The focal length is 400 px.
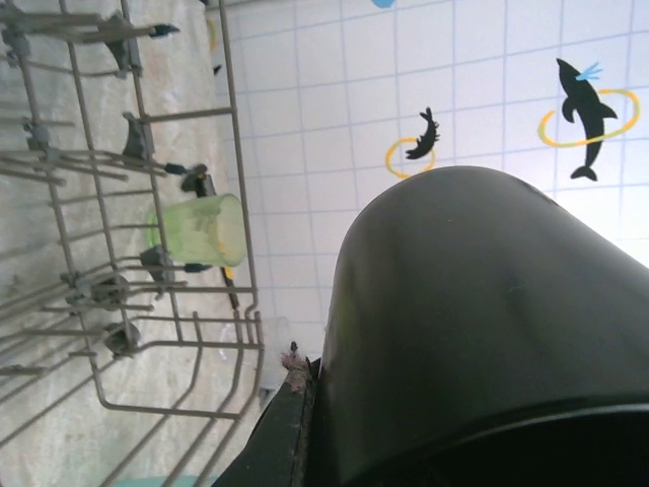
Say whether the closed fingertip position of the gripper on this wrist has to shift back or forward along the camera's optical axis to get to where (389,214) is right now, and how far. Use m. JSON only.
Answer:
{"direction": "forward", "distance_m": 0.022}

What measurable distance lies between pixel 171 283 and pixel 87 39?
0.20 m

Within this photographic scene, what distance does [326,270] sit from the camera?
0.73 metres

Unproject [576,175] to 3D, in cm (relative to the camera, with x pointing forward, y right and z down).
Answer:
(61.4, 39.5, -11.0)

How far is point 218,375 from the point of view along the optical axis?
23.19 inches

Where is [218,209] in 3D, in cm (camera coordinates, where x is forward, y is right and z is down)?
(42.1, -11.1, -3.8)

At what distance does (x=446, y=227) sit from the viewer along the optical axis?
3.69 inches

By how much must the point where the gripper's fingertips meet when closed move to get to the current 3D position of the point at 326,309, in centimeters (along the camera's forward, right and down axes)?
(65.2, 0.4, 8.8)

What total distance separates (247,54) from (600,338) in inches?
28.34

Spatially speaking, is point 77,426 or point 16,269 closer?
point 16,269

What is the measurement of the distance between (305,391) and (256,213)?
671mm

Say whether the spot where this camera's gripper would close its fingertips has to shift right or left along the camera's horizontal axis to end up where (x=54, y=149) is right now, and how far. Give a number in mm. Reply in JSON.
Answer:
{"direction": "left", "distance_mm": 197}

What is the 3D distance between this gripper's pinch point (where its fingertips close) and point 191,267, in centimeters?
26.1

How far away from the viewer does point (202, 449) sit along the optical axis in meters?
0.53

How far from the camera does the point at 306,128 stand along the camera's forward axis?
2.235ft

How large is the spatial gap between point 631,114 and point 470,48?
255 millimetres

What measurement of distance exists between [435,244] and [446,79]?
613 mm

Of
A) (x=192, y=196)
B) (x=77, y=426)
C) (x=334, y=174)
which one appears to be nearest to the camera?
(x=77, y=426)

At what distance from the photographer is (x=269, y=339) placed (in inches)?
30.40

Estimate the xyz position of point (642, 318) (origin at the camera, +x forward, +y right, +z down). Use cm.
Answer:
(6.3, 5.1, 1.2)

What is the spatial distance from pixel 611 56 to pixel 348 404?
71.3cm

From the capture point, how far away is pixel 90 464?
1.153 ft

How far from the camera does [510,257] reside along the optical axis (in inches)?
3.10

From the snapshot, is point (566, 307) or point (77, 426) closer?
point (566, 307)

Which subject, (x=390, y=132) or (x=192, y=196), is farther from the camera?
(x=390, y=132)

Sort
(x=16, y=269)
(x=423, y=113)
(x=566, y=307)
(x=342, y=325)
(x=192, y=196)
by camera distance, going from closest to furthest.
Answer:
(x=566, y=307), (x=342, y=325), (x=16, y=269), (x=192, y=196), (x=423, y=113)

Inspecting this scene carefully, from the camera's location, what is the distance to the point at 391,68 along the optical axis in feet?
2.07
